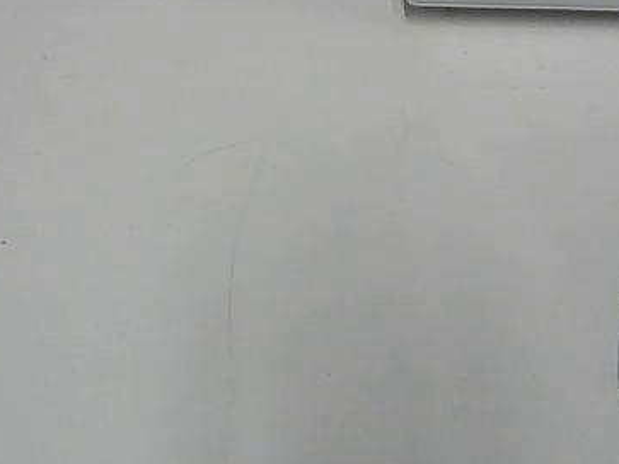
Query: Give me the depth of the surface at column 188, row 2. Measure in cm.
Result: 54.7
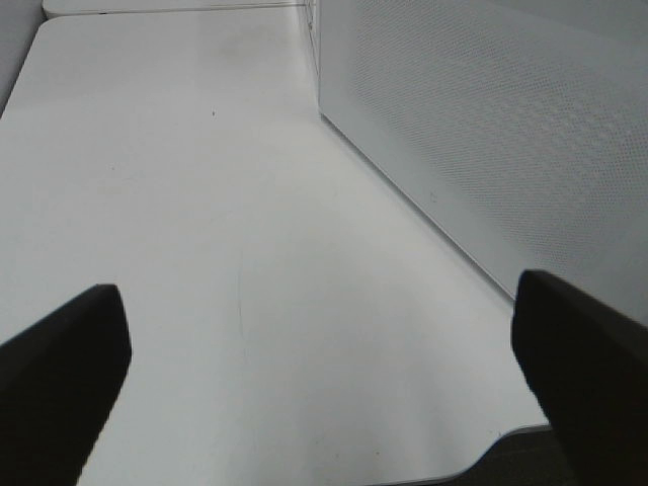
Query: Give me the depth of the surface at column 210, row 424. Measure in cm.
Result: 34.9
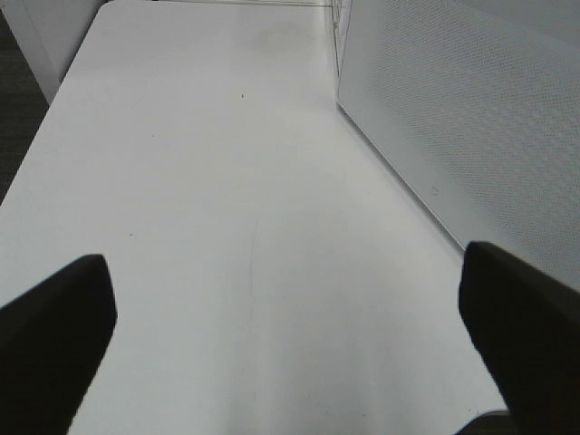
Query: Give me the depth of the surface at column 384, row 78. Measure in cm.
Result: 44.6
